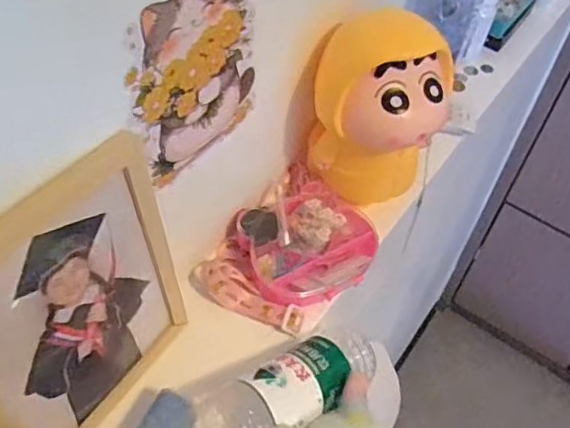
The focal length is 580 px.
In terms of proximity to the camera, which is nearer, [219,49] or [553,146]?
[219,49]

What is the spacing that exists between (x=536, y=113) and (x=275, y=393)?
3.543ft

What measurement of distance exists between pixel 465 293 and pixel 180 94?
5.535 ft

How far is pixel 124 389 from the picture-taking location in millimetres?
495

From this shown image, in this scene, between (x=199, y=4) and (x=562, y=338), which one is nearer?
(x=199, y=4)

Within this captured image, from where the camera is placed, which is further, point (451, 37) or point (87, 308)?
point (451, 37)

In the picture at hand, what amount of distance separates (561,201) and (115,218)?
4.472 ft

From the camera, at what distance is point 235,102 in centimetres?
48.7

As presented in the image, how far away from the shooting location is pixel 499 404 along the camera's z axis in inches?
74.49

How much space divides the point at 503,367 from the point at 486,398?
12.1cm

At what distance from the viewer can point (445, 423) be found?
1.971 m

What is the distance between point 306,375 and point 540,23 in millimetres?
782

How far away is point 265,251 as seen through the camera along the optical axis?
562mm

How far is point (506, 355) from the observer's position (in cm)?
187.2

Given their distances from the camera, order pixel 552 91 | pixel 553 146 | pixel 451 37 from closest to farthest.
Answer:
1. pixel 451 37
2. pixel 552 91
3. pixel 553 146

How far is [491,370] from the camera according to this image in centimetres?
191.1

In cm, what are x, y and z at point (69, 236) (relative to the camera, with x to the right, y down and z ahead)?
(-14.0, 1.4, 38.5)

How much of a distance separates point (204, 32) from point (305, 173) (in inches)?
10.20

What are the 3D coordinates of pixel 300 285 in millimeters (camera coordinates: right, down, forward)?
(15, 68, 561)

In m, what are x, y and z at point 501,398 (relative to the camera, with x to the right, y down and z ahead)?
(0.708, 0.600, 1.887)

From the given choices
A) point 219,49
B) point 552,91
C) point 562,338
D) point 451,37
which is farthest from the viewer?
point 562,338

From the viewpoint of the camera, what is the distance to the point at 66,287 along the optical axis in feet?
1.307

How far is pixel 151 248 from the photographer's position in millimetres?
453
